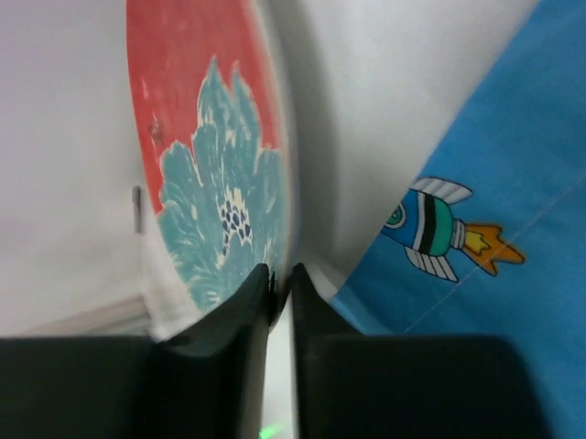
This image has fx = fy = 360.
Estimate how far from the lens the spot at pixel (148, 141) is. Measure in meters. 0.259 m
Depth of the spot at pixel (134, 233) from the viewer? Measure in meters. 0.491 m
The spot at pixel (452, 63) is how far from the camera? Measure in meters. 0.081 m
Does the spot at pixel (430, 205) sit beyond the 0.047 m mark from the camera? yes
